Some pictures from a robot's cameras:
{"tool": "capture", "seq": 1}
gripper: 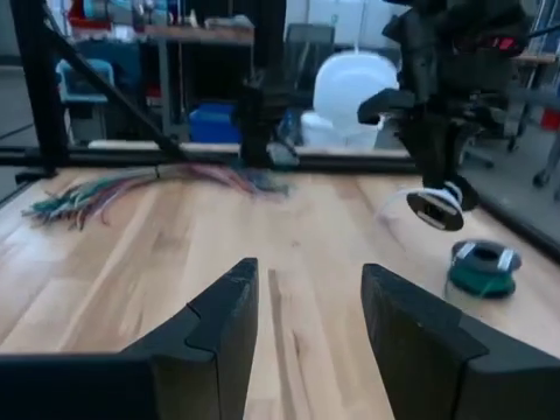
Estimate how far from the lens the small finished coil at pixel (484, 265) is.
0.39 m from the camera.
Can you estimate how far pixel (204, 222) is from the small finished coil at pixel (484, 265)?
Close to 0.34 m.
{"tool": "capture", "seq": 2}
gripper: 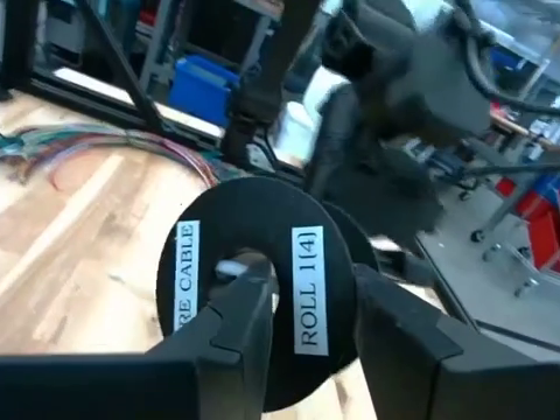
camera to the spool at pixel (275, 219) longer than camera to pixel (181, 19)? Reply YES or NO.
NO
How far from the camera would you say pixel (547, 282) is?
The depth is 3.22 m.
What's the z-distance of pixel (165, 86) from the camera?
The depth is 2.58 m.
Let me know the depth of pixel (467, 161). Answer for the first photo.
About 3.56 m.
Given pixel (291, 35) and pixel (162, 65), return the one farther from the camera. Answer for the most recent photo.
Pixel (162, 65) lies farther out.
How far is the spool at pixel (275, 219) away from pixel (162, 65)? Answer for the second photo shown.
I'd say 2.77 m.
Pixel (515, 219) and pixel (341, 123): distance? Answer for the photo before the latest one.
Close to 1.49 m.
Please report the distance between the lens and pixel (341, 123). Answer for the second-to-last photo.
It's about 1.97 m away.
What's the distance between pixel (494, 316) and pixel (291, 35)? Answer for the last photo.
~2.41 m
